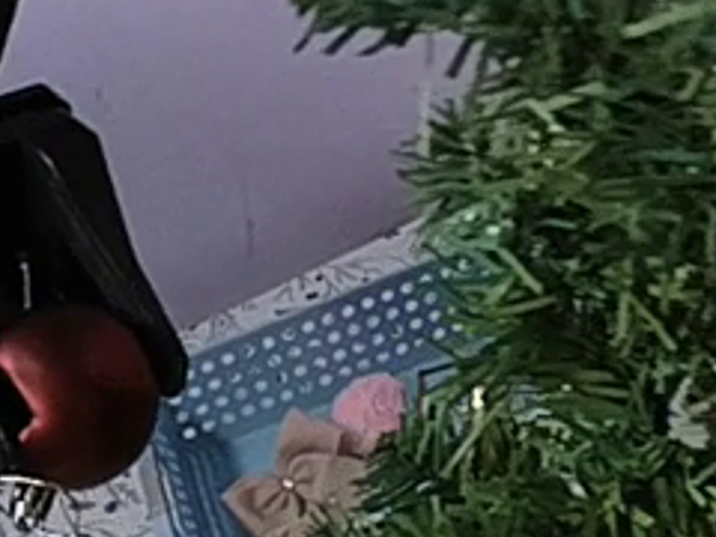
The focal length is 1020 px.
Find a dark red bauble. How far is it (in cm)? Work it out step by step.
Position in the image: (79, 371)
Edge pixels: (39, 312), (114, 475)
Size in pixels = √((114 − 39)² + (475 − 312)²) = 179 px
Actual size ≈ 4.4 cm
Distance = focal length × actual size / size in pixels = 1020 × 4.4 / 179 = 25.1 cm
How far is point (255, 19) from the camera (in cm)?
85.6
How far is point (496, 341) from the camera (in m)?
0.185
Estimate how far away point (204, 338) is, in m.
0.858
